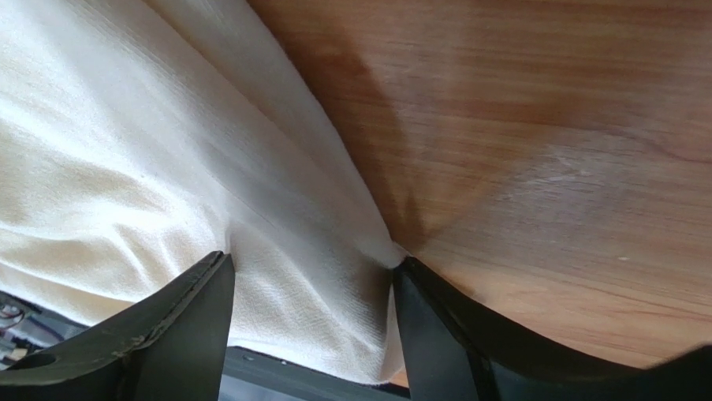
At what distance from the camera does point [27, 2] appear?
Around 8.8 cm.

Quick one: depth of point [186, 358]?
Around 9.7 cm.

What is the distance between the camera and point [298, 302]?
Around 14.9 cm.

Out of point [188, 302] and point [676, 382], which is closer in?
Point [676, 382].

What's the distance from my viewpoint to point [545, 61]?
Around 8.1 cm.

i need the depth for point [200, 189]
Around 11.8 cm.

